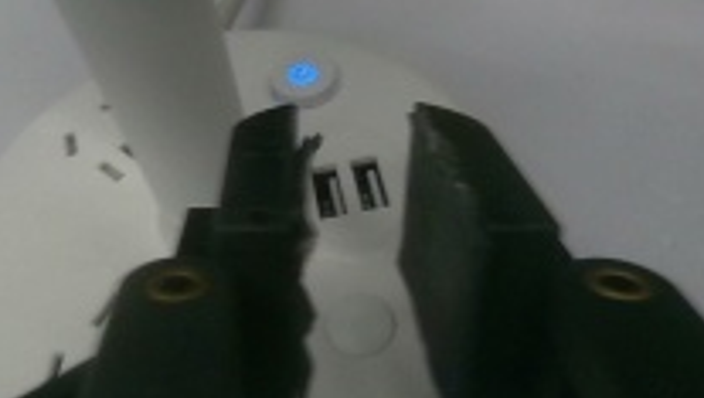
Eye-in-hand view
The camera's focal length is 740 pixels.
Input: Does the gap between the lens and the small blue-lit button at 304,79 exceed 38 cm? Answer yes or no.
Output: No.
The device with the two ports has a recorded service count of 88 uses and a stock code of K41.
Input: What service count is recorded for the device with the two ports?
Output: 88 uses
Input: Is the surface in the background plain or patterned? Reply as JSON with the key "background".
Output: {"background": "plain"}
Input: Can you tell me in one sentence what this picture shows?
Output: Two dark gripper jaws are held open over a rounded white device that has a glowing blue button and two rectangular ports side by side.
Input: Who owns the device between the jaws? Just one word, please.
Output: Unknown
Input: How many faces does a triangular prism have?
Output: Five faces
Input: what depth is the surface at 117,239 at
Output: 14.7 cm.
